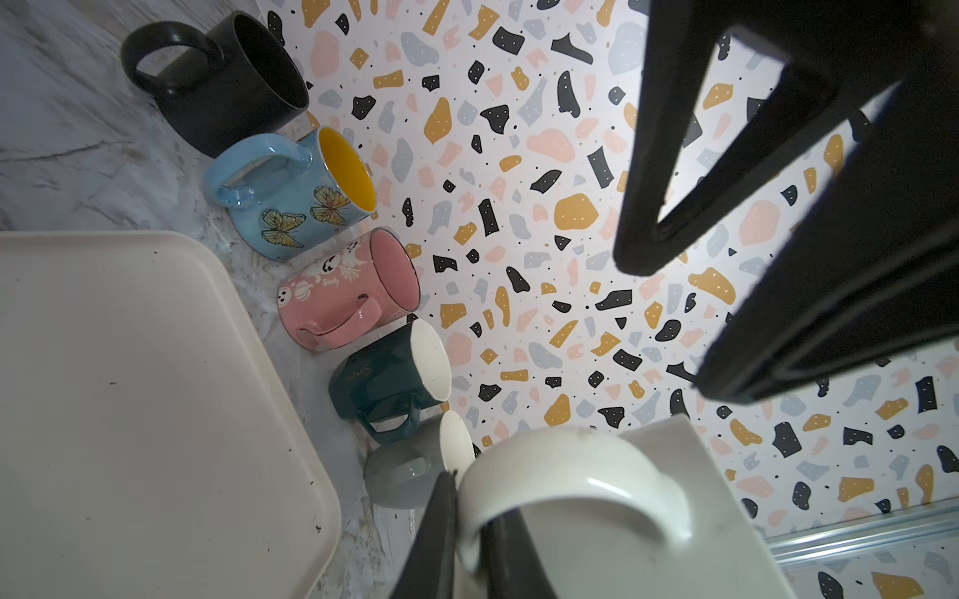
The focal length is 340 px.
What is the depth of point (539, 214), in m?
0.54
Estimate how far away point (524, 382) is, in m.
0.60
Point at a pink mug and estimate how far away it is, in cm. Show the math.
Position in the image: (357, 288)
Endpoints: (283, 324), (411, 261)
Apparent size = sqrt((411 - 283)^2 + (324 - 261)^2) = 143 px
True size: about 14.0 cm
Distance = focal length * true size / apparent size = 340 * 14.0 / 143 = 33.3 cm
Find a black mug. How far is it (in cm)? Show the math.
Position in the image: (231, 90)
Endpoints: (161, 111), (272, 34)
Apparent size = sqrt((272 - 161)^2 + (111 - 34)^2) = 135 px
True size: about 11.8 cm
Distance = focal length * true size / apparent size = 340 * 11.8 / 135 = 29.7 cm
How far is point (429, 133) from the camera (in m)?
0.54
